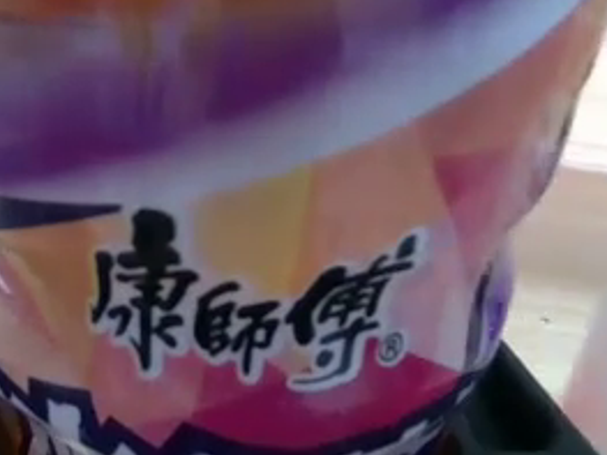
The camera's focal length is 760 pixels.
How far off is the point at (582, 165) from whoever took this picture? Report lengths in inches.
20.3
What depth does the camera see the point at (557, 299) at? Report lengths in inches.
15.5
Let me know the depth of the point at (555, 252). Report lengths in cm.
42.7
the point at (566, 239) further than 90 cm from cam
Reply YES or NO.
NO
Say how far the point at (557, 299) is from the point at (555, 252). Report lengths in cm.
4.1
